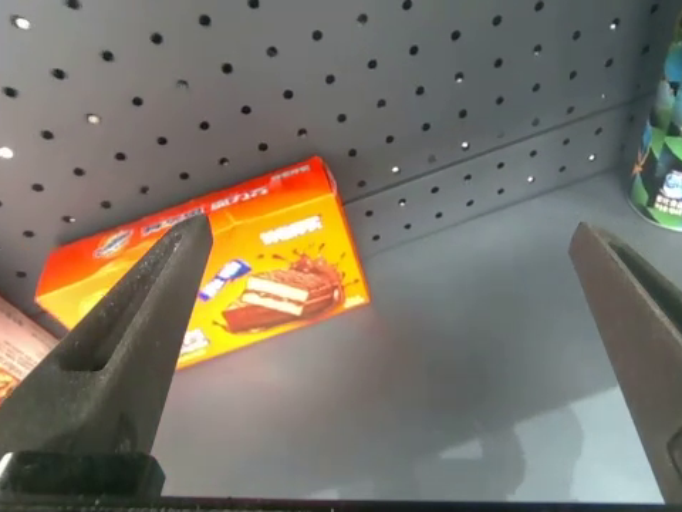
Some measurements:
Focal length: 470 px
Looking at the back orange box at column 226, row 278 and the surface at column 199, row 243, the one further back is the back orange box at column 226, row 278.
The picture puts the surface at column 76, row 171 at a depth of 0.26 m.
By my estimate, the surface at column 291, row 199 is 0.26 m from the camera.
